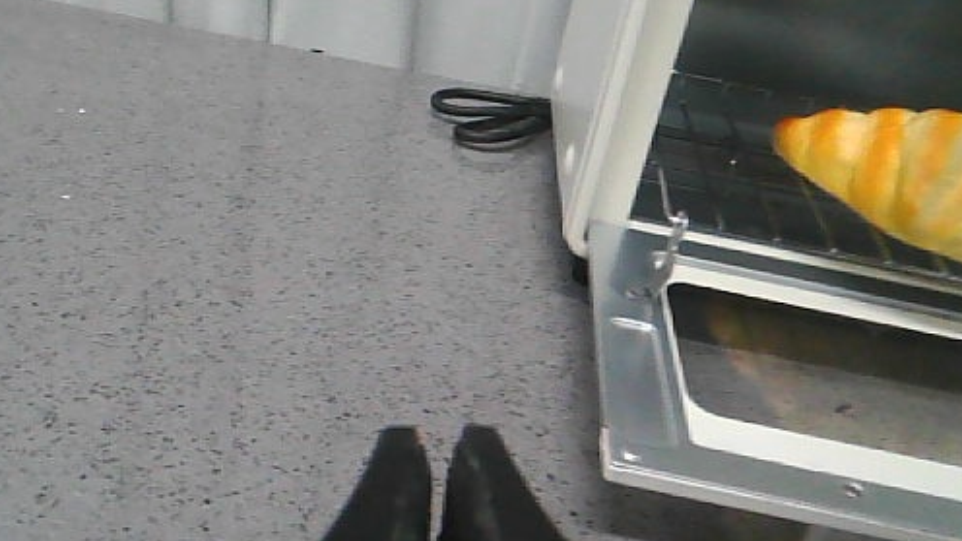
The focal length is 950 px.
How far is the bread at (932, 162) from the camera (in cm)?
40.6
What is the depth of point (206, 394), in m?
0.357
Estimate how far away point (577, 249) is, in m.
0.446
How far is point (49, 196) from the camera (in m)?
0.460
